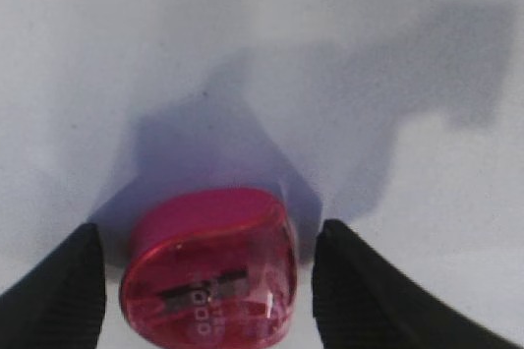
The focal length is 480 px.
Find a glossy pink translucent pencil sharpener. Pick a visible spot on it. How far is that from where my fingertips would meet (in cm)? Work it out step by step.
Where the fingertips would meet: pixel (206, 235), depth ≈ 12.1 cm
Glossy pink translucent pencil sharpener: pixel (210, 280), depth ≈ 10.8 cm
Forward = object depth − fingertip depth = 10.8 − 12.1 = -1.3 cm
Right of the fingertips ≈ 0.1 cm
Down from the fingertips ≈ 0.7 cm
Total distance = √(forward² + right² + down²) = √((-1.3)² + 0.1² + 0.7²) = 1.5 cm
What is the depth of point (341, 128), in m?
0.11
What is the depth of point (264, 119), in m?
0.11
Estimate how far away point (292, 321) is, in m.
0.14
